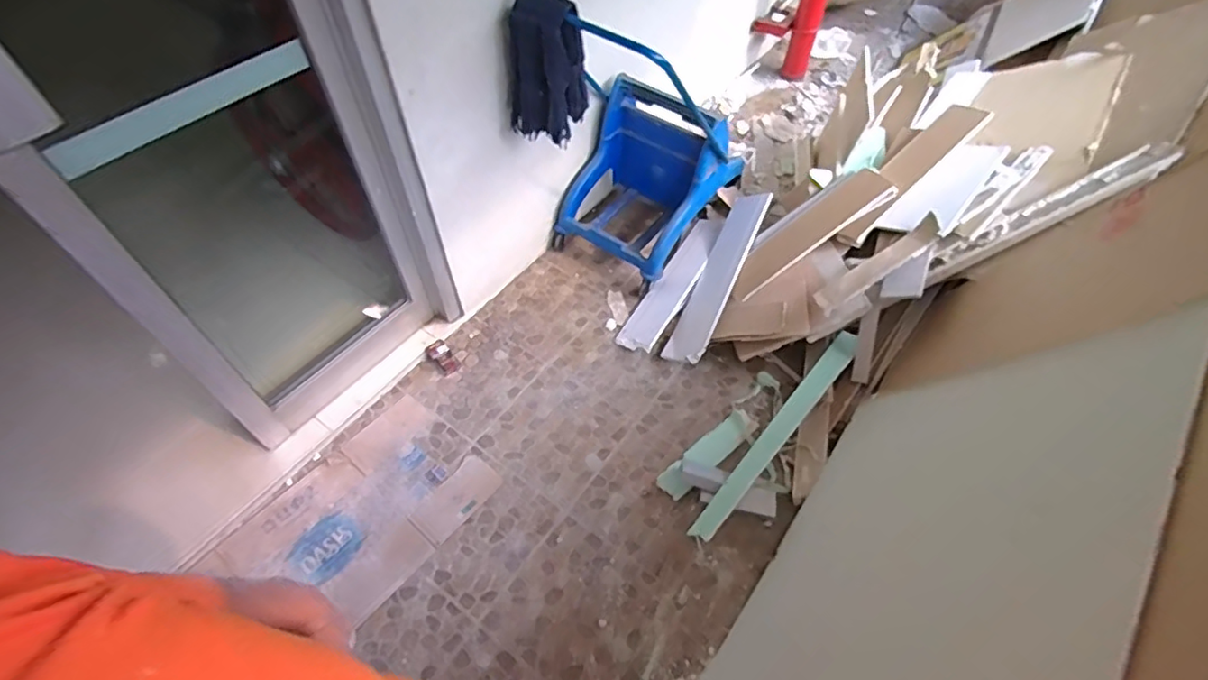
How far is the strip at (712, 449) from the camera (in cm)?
162.0
